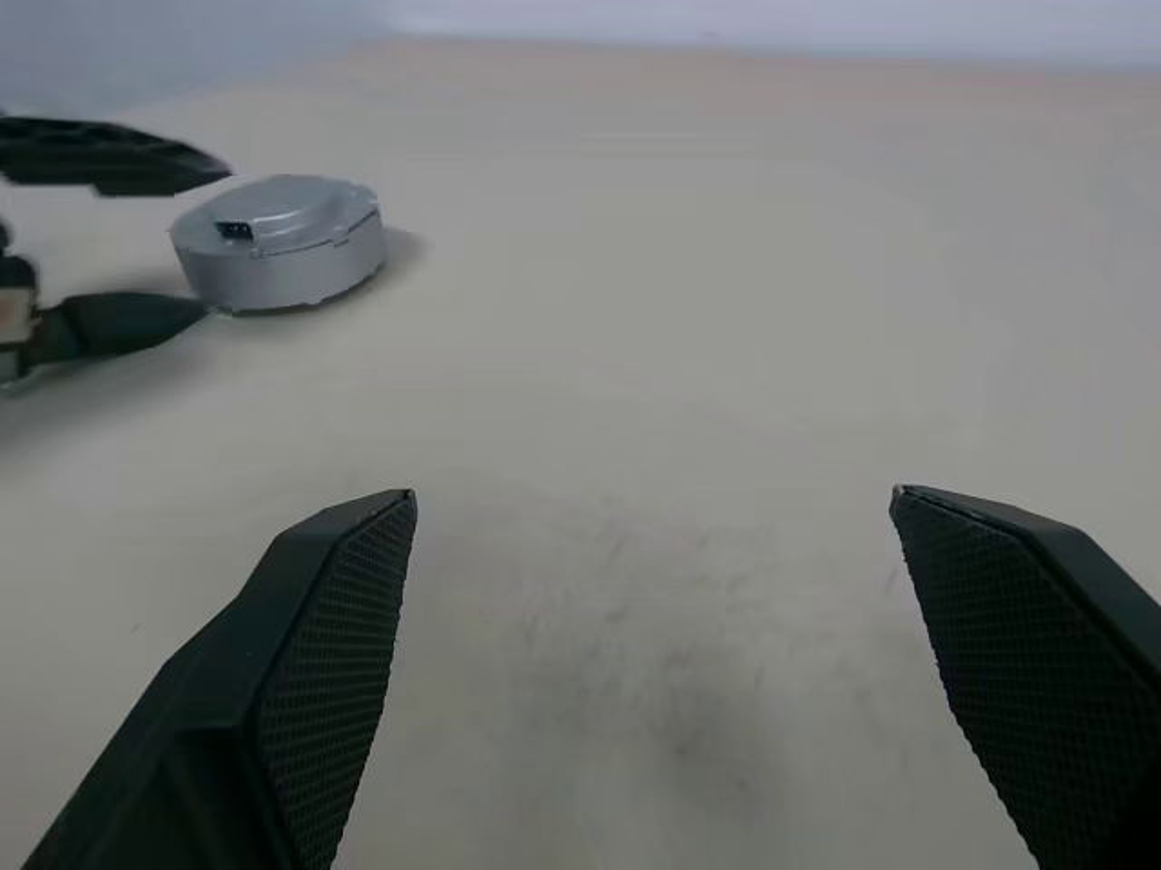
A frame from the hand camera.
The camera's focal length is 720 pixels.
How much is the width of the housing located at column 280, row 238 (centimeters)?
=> 8.1 cm
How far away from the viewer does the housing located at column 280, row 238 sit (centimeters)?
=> 28.0 cm
